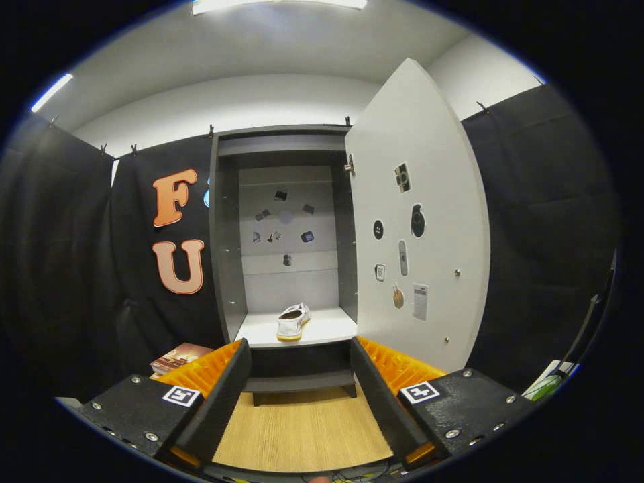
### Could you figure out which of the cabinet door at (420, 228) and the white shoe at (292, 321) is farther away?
The white shoe

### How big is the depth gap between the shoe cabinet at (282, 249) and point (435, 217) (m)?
Approximately 0.503 m

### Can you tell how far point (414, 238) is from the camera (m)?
Approximately 0.289 m

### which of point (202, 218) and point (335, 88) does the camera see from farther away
Point (335, 88)

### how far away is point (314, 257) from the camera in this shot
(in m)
Approximately 0.762 m

